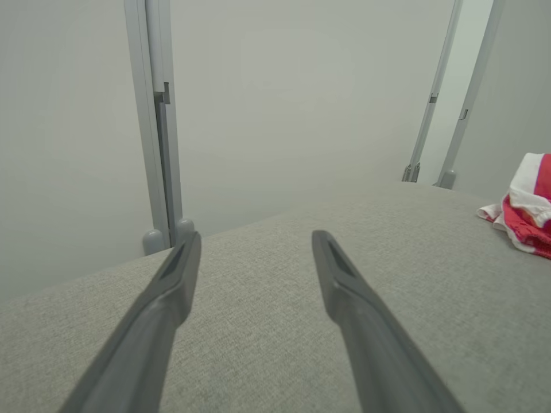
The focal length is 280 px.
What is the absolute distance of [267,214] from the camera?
2.449 ft

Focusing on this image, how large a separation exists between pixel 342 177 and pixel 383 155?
0.215 meters

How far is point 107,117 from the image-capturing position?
16.67 inches

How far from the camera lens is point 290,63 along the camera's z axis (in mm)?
624

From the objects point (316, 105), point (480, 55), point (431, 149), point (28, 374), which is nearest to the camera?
point (28, 374)

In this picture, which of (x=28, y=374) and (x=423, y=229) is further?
(x=423, y=229)

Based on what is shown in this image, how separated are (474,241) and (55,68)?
56.1 cm

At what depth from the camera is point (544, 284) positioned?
243mm

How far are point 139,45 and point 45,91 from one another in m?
0.148

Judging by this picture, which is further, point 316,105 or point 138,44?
point 316,105

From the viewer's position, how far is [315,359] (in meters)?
0.158

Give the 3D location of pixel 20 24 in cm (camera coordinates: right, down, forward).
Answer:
(-31.2, -22.5, 32.3)

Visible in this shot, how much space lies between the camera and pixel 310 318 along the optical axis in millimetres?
187

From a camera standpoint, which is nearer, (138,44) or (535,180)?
(535,180)

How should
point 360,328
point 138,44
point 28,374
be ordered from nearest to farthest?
point 360,328 → point 28,374 → point 138,44

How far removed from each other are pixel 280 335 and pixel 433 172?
3.776 feet

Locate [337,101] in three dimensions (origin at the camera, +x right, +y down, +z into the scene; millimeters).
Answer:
(163, -278, 763)

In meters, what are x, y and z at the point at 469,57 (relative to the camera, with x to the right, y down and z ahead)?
(0.637, -0.491, 0.948)

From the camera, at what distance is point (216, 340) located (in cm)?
16.6

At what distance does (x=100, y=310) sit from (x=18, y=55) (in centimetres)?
35.9

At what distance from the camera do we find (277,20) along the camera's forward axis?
22.25 inches

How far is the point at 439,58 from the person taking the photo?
39.18 inches

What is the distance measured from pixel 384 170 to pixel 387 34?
0.435 m
